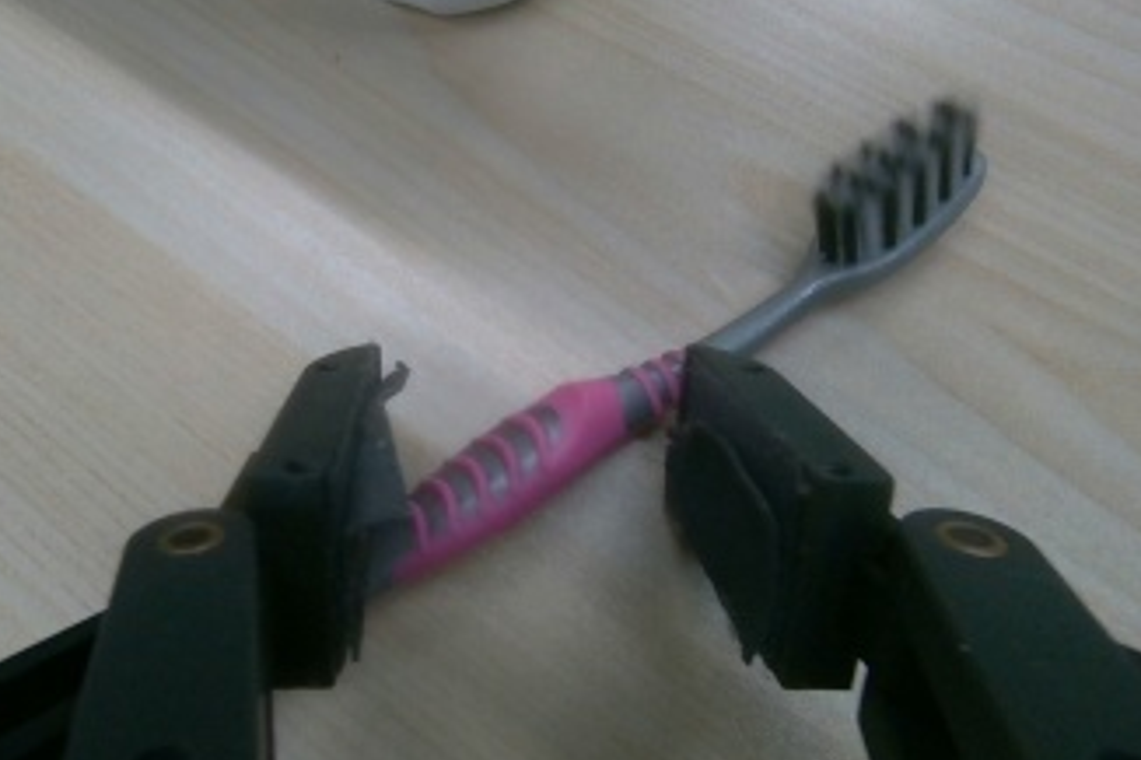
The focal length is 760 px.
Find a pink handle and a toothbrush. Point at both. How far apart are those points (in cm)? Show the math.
Pink handle: at (547, 443), depth ~ 10.9 cm
Toothbrush: at (890, 197), depth ~ 11.8 cm
Gap across the image ~ 6.6 cm
Depth gap = 11.8 - 10.9 = 0.9 cm
Distance = sqrt(gap across the image**2 + depth gap**2) = sqrt(6.6**2 + 0.9**2) = 6.7 cm
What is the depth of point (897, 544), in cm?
6.6
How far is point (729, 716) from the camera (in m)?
0.10
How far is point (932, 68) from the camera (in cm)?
13.1
